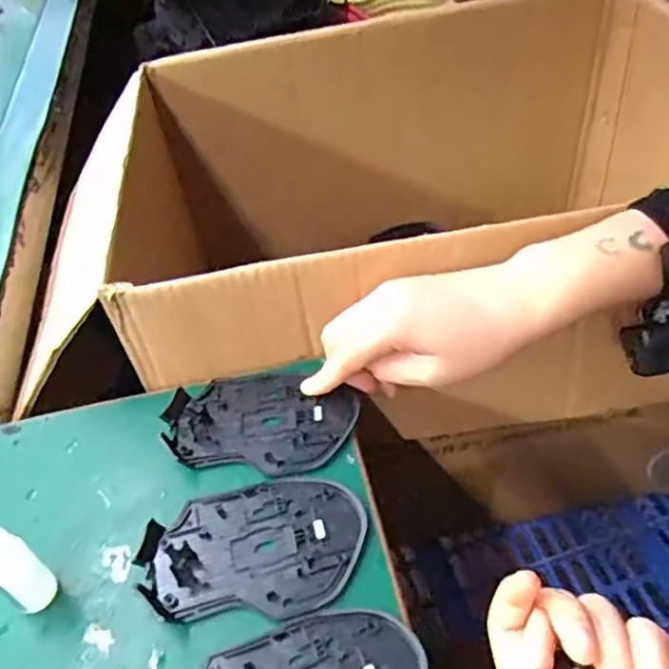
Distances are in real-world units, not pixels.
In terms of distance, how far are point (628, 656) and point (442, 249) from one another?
0.749 ft

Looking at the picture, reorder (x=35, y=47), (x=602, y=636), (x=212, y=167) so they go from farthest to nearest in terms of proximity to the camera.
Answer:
(x=35, y=47)
(x=212, y=167)
(x=602, y=636)

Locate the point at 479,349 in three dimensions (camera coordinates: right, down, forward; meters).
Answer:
(0.079, 0.008, 0.342)

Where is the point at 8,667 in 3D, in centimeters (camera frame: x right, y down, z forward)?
(-15.8, 16.1, 30.3)

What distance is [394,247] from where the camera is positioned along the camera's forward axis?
38.1cm

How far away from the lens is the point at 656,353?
0.369 m

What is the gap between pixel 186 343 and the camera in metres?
0.409

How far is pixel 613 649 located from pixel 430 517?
440mm

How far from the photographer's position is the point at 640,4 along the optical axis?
0.629 meters

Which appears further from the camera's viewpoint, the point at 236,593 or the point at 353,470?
the point at 353,470

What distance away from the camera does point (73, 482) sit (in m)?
0.378

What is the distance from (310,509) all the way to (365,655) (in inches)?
3.15

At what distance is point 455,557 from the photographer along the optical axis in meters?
0.675

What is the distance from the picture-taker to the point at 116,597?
32.1 cm

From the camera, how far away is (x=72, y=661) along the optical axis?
0.303m

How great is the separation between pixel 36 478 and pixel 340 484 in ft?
0.617

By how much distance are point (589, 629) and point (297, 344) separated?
237 mm

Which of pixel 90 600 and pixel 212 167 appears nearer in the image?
pixel 90 600

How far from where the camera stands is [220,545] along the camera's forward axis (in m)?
0.333

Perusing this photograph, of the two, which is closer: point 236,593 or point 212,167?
point 236,593

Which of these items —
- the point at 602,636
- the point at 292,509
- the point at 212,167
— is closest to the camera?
the point at 602,636

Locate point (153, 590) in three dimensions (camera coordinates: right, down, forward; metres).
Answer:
(-0.092, 0.130, 0.317)

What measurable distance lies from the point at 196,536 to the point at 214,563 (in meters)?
0.019
